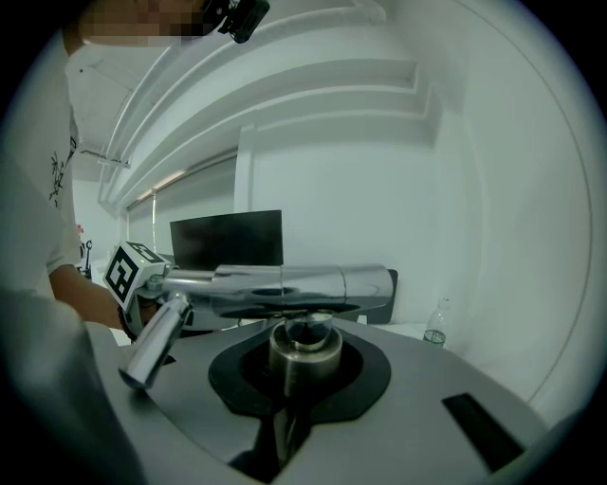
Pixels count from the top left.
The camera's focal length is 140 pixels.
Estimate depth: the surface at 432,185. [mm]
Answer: 456 mm
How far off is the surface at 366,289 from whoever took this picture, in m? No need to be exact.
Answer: 0.07 m
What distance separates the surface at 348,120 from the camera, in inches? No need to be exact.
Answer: 21 in
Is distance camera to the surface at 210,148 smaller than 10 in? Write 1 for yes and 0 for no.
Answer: 0
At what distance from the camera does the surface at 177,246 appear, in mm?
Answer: 548 mm
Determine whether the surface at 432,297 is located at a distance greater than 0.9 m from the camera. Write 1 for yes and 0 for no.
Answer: 0
